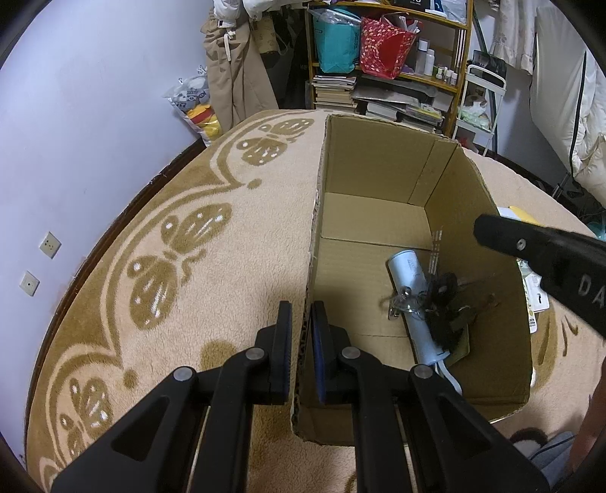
Prompt: What is the depth value of the point at x=295, y=447 (mm)?
Response: 142

Prompt: Which one's nearer, the point at x=327, y=173 or the point at x=311, y=188?
Response: point at x=327, y=173

Prompt: Would you say the point at x=130, y=350 lies more than 100mm from where the camera is?
Response: yes

Prompt: Looking at this photo, what's the depth of the point at x=430, y=88 (mm)?
Response: 731

Prompt: Where along the depth axis is the point at x=196, y=227, counting from the camera (mm)?
Response: 288

